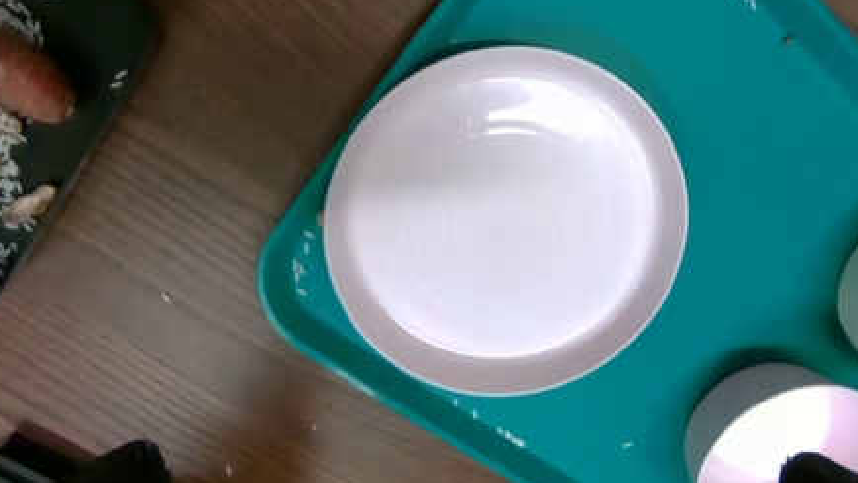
In gripper-forward terms, how far away is the shallow black tray @ (101, 26) from the tips? Reply in plain English.
=> Moving straight along its axis, the tool tip reaches the level of the shallow black tray @ (101, 26) after 23.3 cm.
how much to nudge the hand left or right for the shallow black tray @ (101, 26)
Reply in plain English.
=> Seen from the wrist camera, the shallow black tray @ (101, 26) is offset from the fingertips by 17.1 cm to the left.
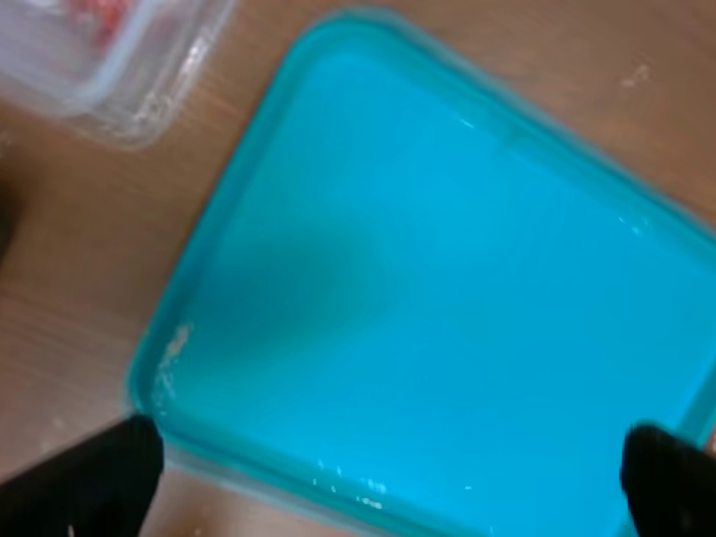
In gripper-forward terms, how far away is the tray @ (449, 305) from the tips? Reply in plain English.
=> Moving straight along its axis, the tool tip reaches the level of the tray @ (449, 305) after 22.4 cm.
how much to nudge the hand left or right for the tray @ (449, 305)
Reply in plain English.
=> Seen from the wrist camera, the tray @ (449, 305) is offset from the fingertips by 3.9 cm to the right.
